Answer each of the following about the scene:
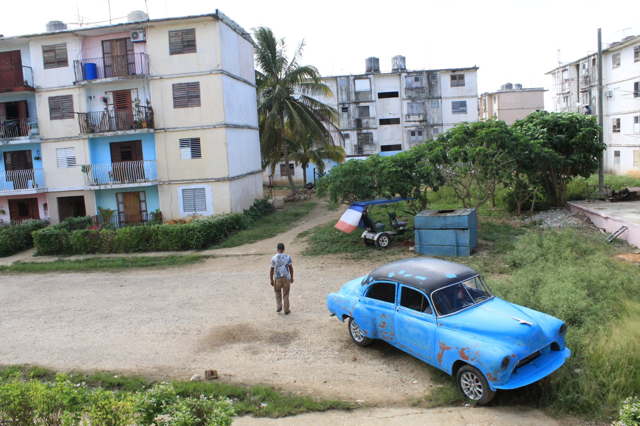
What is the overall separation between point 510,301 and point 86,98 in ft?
70.5

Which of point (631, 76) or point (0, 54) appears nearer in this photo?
point (0, 54)

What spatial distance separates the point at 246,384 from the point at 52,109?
2115cm

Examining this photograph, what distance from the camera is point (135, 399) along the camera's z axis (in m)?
4.58

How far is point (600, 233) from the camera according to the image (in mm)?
14828

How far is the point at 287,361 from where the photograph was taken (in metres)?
7.39

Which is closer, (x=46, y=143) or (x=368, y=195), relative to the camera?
(x=368, y=195)

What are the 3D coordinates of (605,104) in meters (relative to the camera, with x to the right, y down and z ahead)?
(22.70, -8.67, 35.59)

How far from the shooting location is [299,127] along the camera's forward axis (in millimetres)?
24781

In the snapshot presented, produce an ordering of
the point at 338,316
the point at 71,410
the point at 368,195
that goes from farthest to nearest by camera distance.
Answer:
the point at 368,195 > the point at 338,316 > the point at 71,410

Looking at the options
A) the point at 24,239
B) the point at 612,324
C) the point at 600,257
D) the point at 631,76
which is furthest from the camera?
the point at 631,76

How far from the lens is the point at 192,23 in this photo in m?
20.4

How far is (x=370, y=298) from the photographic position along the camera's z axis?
7.48 meters

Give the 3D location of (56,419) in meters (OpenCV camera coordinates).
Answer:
(-2.62, 2.06, 4.45)

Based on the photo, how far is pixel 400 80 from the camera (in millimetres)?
40531

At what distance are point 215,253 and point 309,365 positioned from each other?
10.6 m

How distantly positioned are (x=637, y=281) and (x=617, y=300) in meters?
1.16

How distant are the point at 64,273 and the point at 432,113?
3323 cm

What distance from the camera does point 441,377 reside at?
6.58 meters

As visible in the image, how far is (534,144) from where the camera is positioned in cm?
1616

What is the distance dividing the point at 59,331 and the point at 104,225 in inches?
483

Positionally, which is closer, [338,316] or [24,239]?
[338,316]

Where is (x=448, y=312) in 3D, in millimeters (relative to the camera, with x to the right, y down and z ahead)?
(1816, 1405, 6336)
